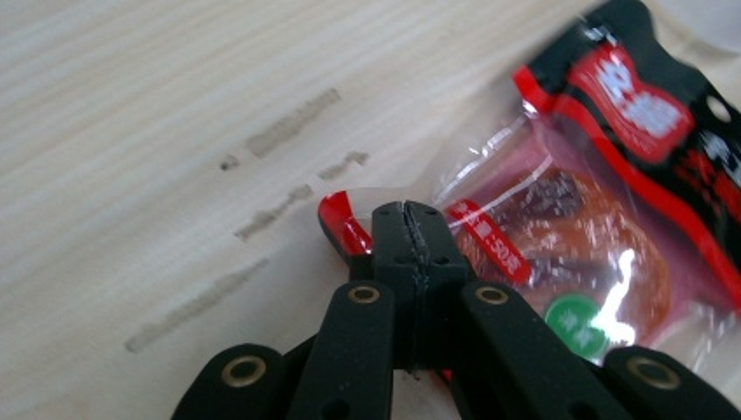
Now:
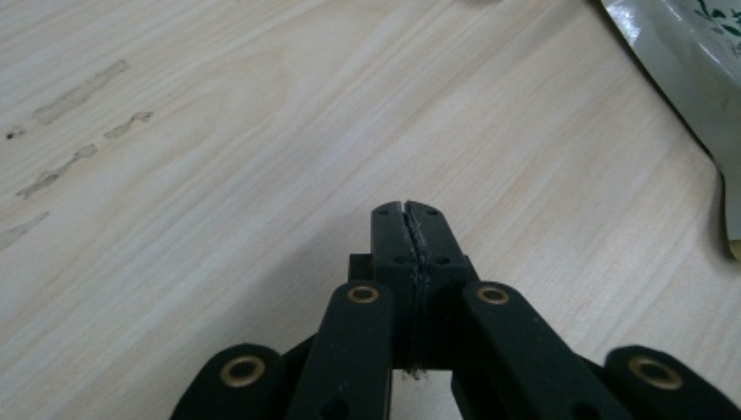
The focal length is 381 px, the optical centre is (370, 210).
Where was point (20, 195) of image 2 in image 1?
[237, 236]
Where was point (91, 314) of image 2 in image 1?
hidden
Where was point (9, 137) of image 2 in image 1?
[224, 168]
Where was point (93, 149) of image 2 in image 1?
[308, 191]
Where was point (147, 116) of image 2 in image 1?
[363, 158]
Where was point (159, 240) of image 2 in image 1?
hidden
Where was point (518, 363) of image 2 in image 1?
on the gripper
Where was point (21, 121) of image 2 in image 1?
[235, 151]
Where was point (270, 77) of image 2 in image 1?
[490, 125]
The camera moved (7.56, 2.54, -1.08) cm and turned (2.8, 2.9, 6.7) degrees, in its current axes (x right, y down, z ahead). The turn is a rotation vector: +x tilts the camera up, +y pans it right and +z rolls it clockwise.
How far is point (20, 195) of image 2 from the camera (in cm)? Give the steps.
In image 1: (237, 236)
Lens distortion: small
Without the rotation = (237, 236) rotated by (-2.8, -2.9, -6.7) degrees = (219, 272)
Disparity in x = 219 - 20 = 199 px
Pixels from centre = 219 - 370 = -151 px
Depth = (focal length * move right - pixels from centre * move ahead) / disparity = (381 * 7.56 - (-151) * (-1.08)) / 199 = (2880.36 - 163.08) / 199 = 2717.28 / 199 = 13.7 cm
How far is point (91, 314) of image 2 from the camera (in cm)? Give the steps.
In image 1: hidden, so can't triangulate
Depth by eye ~ 12.3 cm
